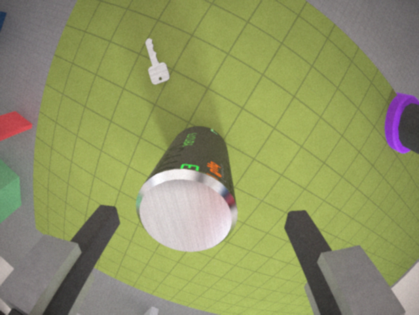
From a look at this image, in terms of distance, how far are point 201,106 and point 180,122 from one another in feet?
0.098

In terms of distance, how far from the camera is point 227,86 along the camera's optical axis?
20.4 centimetres

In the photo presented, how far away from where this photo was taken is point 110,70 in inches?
7.79

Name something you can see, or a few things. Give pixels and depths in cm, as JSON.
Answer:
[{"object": "can", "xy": [190, 193], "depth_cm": 11.1}, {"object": "key", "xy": [156, 66], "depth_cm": 19.4}]

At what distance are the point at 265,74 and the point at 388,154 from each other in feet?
0.779

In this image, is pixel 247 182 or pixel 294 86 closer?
pixel 294 86

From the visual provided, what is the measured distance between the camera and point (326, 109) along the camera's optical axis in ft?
0.677

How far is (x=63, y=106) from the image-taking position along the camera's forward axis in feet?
0.699

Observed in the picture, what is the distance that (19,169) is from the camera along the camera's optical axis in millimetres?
1283

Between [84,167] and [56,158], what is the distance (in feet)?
0.184

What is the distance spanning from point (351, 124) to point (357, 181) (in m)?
0.093

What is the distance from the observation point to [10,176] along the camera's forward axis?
123.5cm

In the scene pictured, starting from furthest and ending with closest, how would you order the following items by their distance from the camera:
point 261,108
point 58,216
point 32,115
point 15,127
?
1. point 32,115
2. point 15,127
3. point 58,216
4. point 261,108

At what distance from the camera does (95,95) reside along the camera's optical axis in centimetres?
20.8

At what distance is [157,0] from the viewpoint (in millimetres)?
168

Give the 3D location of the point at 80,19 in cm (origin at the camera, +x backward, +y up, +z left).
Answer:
(-17.1, 17.4, 16.3)

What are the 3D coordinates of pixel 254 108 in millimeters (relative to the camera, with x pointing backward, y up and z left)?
(-211, 54, -49)
